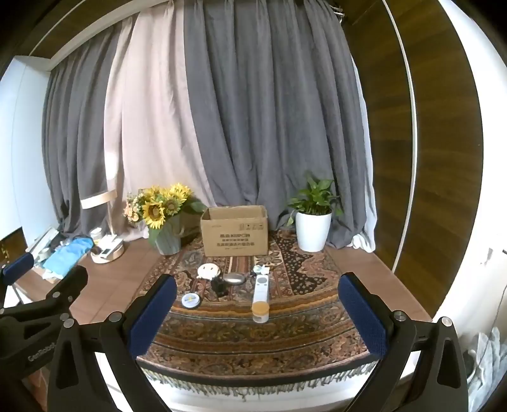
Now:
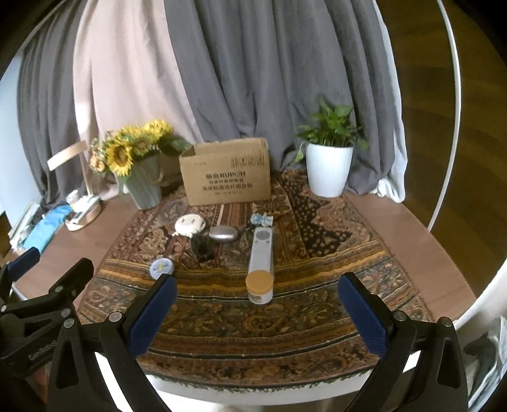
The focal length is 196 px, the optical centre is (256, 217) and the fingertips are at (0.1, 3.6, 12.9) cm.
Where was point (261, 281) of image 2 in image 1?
[261, 307]
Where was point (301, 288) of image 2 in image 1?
[287, 313]
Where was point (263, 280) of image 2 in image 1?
[263, 306]
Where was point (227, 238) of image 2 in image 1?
[236, 282]
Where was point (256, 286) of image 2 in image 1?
[258, 310]
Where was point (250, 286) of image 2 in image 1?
[254, 310]
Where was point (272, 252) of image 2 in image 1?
[269, 291]
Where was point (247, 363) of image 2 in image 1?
[252, 356]
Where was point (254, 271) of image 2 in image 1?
[257, 302]
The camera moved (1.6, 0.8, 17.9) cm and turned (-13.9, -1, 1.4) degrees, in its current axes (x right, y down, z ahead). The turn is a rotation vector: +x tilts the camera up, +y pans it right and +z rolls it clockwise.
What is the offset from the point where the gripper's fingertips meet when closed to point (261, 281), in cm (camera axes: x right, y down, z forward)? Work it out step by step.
In image 1: (261, 307)
Lens distortion: too large to triangulate
Depth ~ 26.9 cm
Right of the camera ~ 0.7 cm
Down from the camera ~ 9.2 cm
From the fingertips = (right, down, depth) - fingertips = (0.7, 9.2, 26.9) - (0.1, 3.6, 12.9) = (0.6, 5.6, 14.0) cm
If I closed now, would that point be between the fingertips? no
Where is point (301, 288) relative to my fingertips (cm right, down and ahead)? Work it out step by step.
In image 1: (287, 313)
Lens distortion: too large to triangulate
Depth ~ 29.4 cm
Right of the camera ~ 7.3 cm
Down from the camera ~ 11.3 cm
From the fingertips = (right, down, depth) - fingertips = (7.3, 11.3, 29.4) - (0.1, 3.6, 12.9) = (7.2, 7.7, 16.5) cm
If I closed now, would that point be between the fingertips? no
